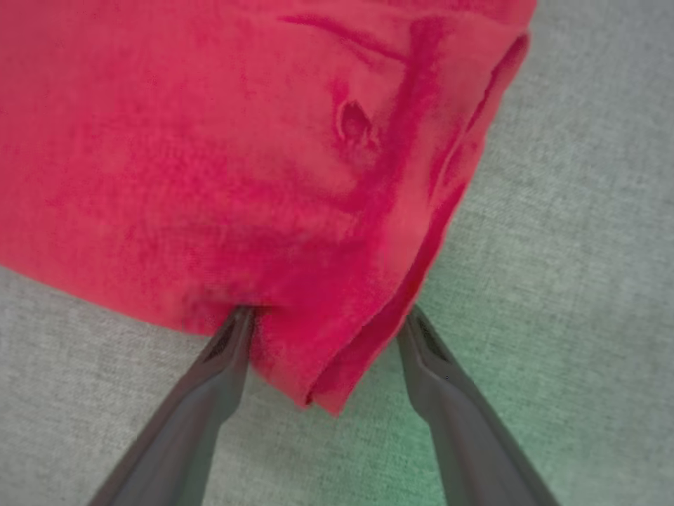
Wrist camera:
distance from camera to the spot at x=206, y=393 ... 6.8 cm
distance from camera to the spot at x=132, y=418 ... 9.5 cm
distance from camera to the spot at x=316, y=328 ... 8.5 cm
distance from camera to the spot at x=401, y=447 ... 10.0 cm
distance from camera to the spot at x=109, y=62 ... 8.7 cm
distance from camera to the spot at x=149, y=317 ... 9.2 cm
